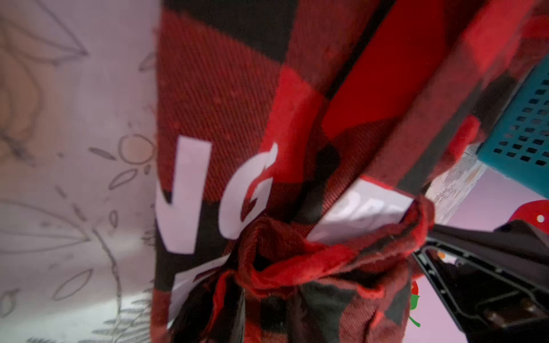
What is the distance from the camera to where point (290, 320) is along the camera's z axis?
0.237ft

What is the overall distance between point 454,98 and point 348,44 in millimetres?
39

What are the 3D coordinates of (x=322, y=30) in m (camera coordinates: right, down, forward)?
(0.016, -0.040, 0.056)

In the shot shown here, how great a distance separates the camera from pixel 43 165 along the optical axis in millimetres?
43

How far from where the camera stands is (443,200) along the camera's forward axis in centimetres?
32.7

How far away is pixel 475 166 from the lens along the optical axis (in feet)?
1.118

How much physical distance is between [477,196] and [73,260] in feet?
2.346

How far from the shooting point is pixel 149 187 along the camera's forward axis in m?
0.057

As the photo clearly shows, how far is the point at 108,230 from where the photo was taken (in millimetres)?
57

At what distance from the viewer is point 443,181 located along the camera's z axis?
26.5 cm

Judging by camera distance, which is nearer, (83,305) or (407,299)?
(83,305)

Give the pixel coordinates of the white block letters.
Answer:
(184, 193)

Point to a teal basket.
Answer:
(519, 133)

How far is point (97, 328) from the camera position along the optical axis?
2.72 inches

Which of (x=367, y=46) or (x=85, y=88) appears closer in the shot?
(x=85, y=88)

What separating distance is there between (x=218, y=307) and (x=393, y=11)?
0.370ft

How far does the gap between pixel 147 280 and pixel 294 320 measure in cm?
5.6

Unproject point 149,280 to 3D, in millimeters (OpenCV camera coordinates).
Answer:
(-44, 36, 72)

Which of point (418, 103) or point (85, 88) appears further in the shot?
point (418, 103)
